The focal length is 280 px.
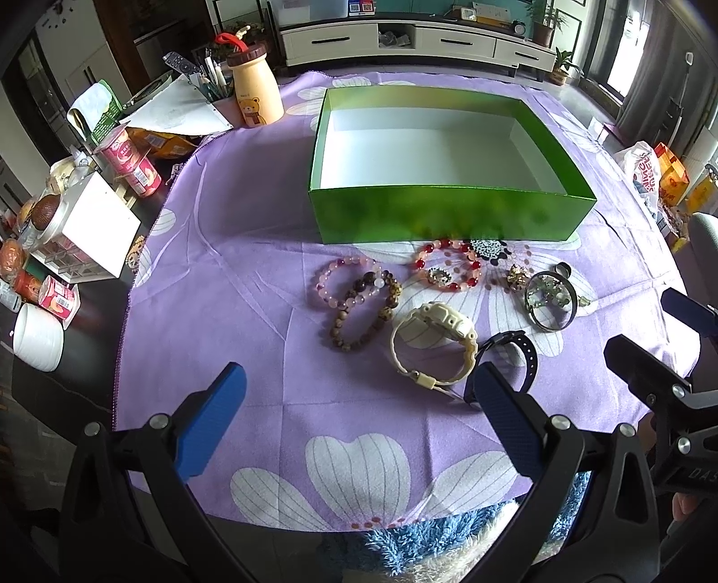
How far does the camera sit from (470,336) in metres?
0.187

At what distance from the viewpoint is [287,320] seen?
233 mm

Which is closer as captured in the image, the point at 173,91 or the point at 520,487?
the point at 520,487

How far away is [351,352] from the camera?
21.8cm

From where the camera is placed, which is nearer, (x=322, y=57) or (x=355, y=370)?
(x=355, y=370)

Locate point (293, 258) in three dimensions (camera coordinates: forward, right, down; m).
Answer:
(0.258, -0.063, -0.031)

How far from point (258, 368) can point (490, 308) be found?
20.8 centimetres

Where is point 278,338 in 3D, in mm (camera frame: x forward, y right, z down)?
(226, -68, 41)

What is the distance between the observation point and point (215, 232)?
0.920 ft

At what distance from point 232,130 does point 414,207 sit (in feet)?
1.235

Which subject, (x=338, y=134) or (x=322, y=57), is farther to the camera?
(x=322, y=57)

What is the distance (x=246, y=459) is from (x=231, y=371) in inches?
5.56

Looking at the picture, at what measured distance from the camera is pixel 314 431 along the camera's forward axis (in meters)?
0.192

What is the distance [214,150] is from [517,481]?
22.14 inches

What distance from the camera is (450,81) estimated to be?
0.432 meters

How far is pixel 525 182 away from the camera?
0.288m

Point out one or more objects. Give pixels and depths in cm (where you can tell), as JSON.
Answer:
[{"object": "cream watch", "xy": [433, 344], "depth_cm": 21.7}, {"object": "red bead bracelet", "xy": [449, 265]}, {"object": "white cup", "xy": [37, 337]}, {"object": "bear bottle", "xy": [255, 90], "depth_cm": 31.9}, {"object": "black watch", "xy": [510, 355], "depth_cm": 20.7}, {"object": "empty green box", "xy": [449, 216], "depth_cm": 22.4}]

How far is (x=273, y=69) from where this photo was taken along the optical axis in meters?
1.351
